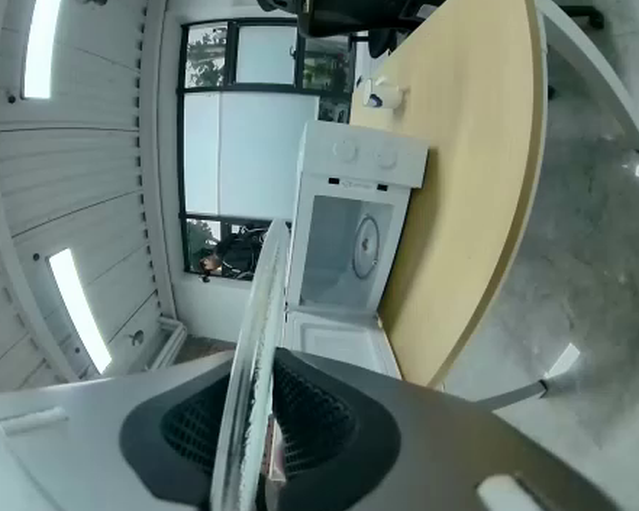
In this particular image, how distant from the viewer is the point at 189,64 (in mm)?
1761

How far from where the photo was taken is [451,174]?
0.349 metres

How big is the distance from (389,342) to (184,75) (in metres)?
3.179

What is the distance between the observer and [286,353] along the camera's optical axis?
97 millimetres

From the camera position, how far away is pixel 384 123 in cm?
60.8

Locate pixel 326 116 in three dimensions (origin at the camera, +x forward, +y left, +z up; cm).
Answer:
(223.1, -13.7, 154.9)

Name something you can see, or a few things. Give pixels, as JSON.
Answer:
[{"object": "plate", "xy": [247, 398]}]

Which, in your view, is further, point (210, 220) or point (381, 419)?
point (210, 220)

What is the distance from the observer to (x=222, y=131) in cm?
214.4

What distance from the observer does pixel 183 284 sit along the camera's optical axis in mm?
2783

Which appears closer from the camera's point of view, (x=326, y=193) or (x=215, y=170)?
(x=326, y=193)

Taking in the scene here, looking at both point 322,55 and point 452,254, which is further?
point 322,55

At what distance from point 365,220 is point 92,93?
2588mm

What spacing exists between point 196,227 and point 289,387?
3016 mm

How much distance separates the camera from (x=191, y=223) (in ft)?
8.416

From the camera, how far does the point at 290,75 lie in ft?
6.609

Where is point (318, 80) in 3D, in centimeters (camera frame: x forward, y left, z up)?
(206.6, -7.2, 194.3)
